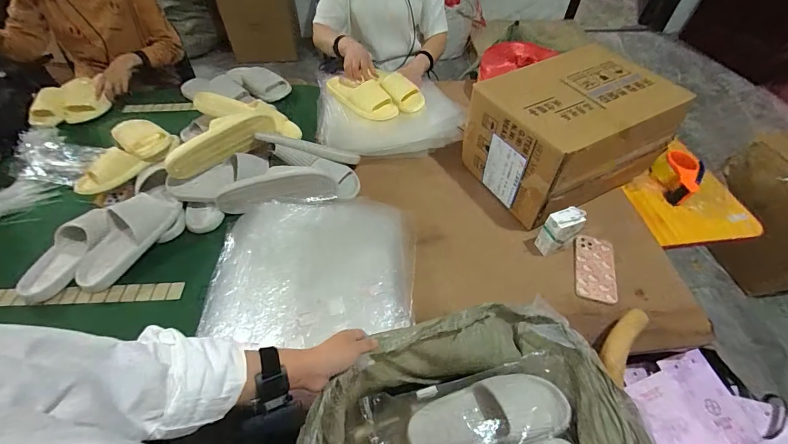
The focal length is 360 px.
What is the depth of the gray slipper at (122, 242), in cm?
78.3
